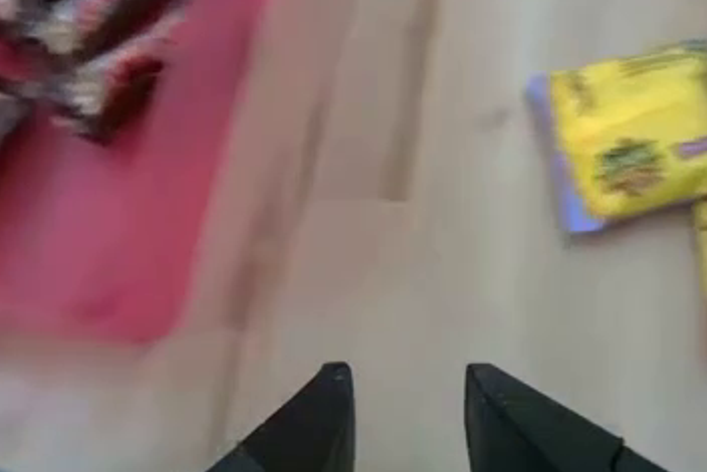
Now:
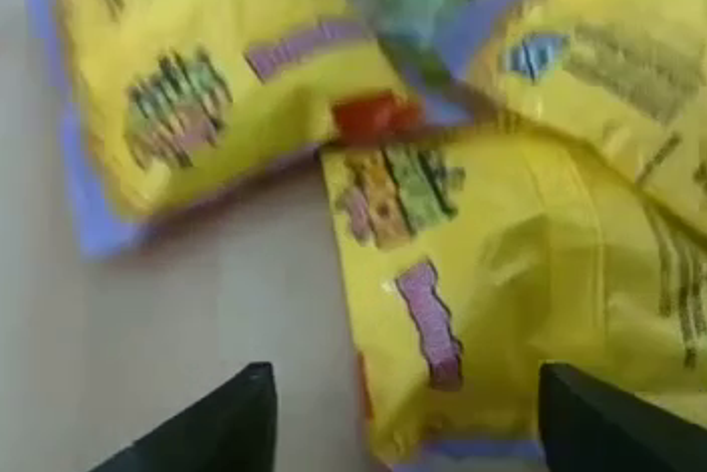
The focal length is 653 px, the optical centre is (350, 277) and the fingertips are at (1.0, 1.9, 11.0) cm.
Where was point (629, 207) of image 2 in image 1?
out of view
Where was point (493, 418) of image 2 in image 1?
out of view
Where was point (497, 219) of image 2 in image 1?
out of view
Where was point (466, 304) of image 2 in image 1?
out of view
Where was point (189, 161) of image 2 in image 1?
[636, 195]
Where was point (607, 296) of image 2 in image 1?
out of view
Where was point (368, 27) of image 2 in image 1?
out of view
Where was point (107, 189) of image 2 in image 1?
[581, 201]
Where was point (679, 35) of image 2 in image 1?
out of view
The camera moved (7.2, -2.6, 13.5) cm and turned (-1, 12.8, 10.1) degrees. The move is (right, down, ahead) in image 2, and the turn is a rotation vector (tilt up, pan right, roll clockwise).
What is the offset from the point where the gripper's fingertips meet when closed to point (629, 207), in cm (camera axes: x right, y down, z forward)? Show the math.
Match in image 1: out of view, so can't triangulate
Depth by eye ≈ 11.3 cm
Right of the camera = (x - centre x) × depth / focal length = (629 - 350) × 11.3 / 653 = 4.8 cm
Down from the camera = (y - centre y) × depth / focal length = (207 - 277) × 11.3 / 653 = -1.2 cm
Offset = (right, down, depth) - fingertips = (4.8, -1.2, 11.3) - (1.0, 1.9, 11.0) = (3.8, -3.1, 0.3) cm
Would the fingertips close on that exact spot? no
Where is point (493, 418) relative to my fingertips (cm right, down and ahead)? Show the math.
Match in image 1: out of view, so can't triangulate
Depth by eye ≈ 11.0 cm
Right of the camera = (x - centre x) × depth / focal length = (493 - 350) × 11.0 / 653 = 2.4 cm
Down from the camera = (y - centre y) × depth / focal length = (418 - 277) × 11.0 / 653 = 2.4 cm
Offset = (right, down, depth) - fingertips = (2.4, 2.4, 11.0) - (1.0, 1.9, 11.0) = (1.4, 0.5, 0.0) cm
Would the fingertips close on that exact spot? yes
